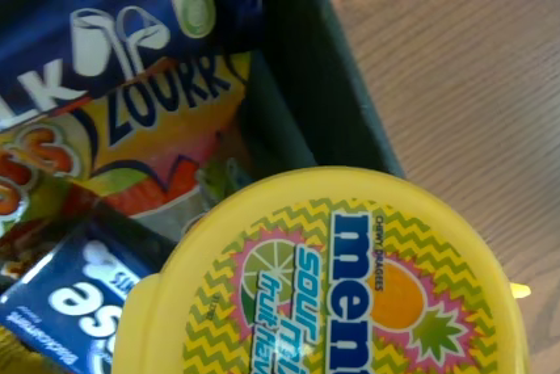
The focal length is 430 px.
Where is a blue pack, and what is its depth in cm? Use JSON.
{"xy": [58, 309], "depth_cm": 11.8}
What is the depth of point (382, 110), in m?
0.187
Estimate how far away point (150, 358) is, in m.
0.065
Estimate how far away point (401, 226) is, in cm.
7.3
